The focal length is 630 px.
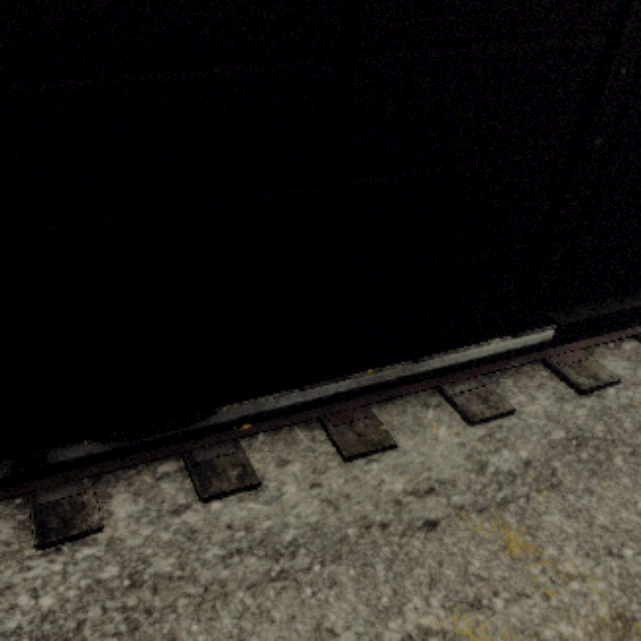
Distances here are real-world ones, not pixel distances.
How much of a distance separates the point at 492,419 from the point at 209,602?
97.4 inches

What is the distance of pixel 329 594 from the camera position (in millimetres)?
3839

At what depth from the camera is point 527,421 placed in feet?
16.5

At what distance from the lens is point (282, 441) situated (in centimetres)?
454

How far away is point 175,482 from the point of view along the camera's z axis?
4.12 metres

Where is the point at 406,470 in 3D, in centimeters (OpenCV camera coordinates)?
(54, 102, 450)

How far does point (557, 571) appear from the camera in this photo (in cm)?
420

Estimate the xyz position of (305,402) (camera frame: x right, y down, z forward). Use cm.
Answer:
(-14, 58, 458)

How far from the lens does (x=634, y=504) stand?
4.72m

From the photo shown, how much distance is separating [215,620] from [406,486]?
5.02 feet

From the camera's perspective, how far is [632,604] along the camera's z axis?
13.6 feet

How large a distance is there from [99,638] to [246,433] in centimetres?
158

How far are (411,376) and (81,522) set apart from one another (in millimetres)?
2595

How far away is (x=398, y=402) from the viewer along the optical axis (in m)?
5.02

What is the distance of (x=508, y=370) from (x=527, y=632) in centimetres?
214

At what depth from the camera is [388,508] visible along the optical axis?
14.1 ft

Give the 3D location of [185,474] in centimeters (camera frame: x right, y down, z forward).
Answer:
(-93, 103, 419)

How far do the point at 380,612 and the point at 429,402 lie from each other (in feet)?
5.65
